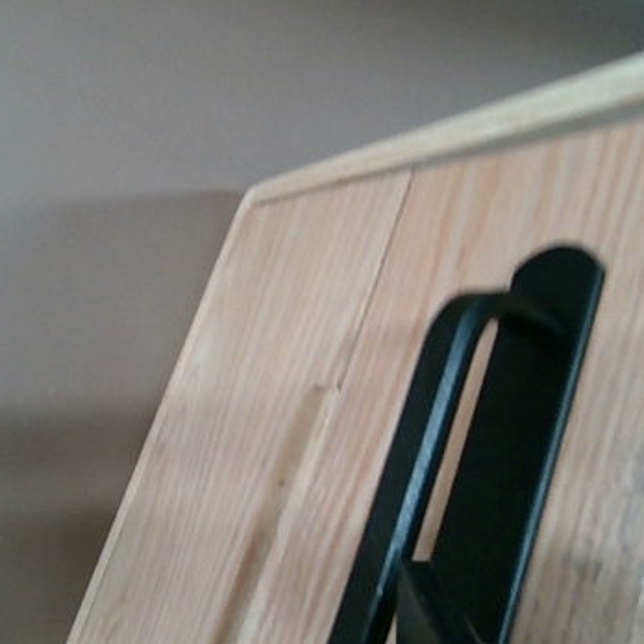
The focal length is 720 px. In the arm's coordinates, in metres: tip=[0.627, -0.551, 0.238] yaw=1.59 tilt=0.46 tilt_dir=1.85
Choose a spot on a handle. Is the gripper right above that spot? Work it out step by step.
Handle: at (433, 463)
Where the gripper would land: (12, 387)
Offset right in the picture ≈ 0.052 m
Offset up in the picture ≈ 0.016 m (measured parallel to the ground, though from here the point appears below the landing spot)
Picture right, in the arm's axes = (cos(yaw), sin(yaw)) = (cos(1.59), sin(1.59)) = (-0.019, 1.000)
Picture up, in the arm's axes = (-sin(yaw), cos(yaw)) = (-1.000, -0.019)
Move = offset right * picture right + offset up * picture up = 0.052 * (-0.019, 1.000) + 0.016 * (-1.000, -0.019) = (-0.017, 0.052) m
Goal = tip + move = (0.627, -0.551) + (-0.017, 0.052) = (0.610, -0.499) m
Distance to move = sqrt((-0.017)^2 + 0.052^2) = 0.055 m
Lined up (within 0.02 m)? 0.055 >= 0.02, so no
